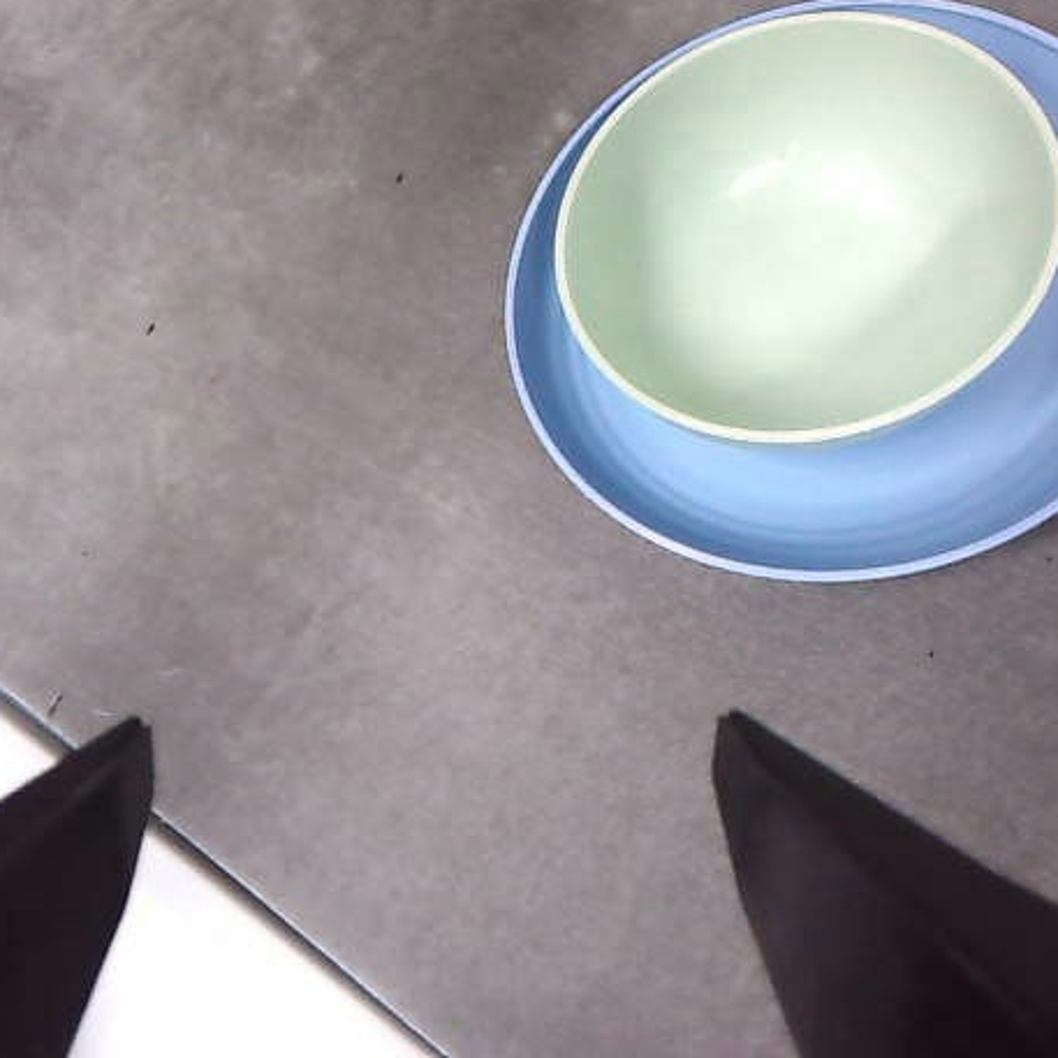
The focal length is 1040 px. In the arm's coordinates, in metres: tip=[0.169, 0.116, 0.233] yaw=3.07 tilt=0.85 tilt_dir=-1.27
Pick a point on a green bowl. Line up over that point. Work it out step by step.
Green bowl: pixel (813, 225)
Spot straight below the gripper: (704, 869)
Error right in the picture ≈ 0.057 m
Error up in the picture ≈ 0.205 m
Picture right, in the arm's axes = (cos(yaw), sin(yaw)) = (cos(3.07), sin(3.07)) = (-0.997, 0.072)
Picture up, in the arm's axes = (-sin(yaw), cos(yaw)) = (-0.072, -0.997)
Move = error right × picture right + error up × picture up = 0.057 × (-0.997, 0.072) + 0.205 × (-0.072, -0.997) = (-0.072, -0.200) m
Goal = tip + move = (0.169, 0.116) + (-0.072, -0.200) = (0.097, -0.084) m
Length of the move = √((-0.072)² + (-0.200)²) = 0.213 m
Lined up already (within 0.02 m)? 0.213 ≥ 0.02, so no
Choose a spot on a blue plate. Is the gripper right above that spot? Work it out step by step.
Blue plate: pixel (931, 491)
Spot straight below the gripper: (704, 869)
Error right in the picture ≈ 0.078 m
Error up in the picture ≈ 0.107 m
Picture right, in the arm's axes = (cos(yaw), sin(yaw)) = (cos(3.07), sin(3.07)) = (-0.997, 0.072)
Picture up, in the arm's axes = (-sin(yaw), cos(yaw)) = (-0.072, -0.997)
Move = error right × picture right + error up × picture up = 0.078 × (-0.997, 0.072) + 0.107 × (-0.072, -0.997) = (-0.085, -0.101) m
Goal = tip + move = (0.169, 0.116) + (-0.085, -0.101) = (0.084, 0.015) m
Length of the move = √((-0.085)² + (-0.101)²) = 0.132 m
Lined up (within 0.02 m)? 0.132 ≥ 0.02, so no
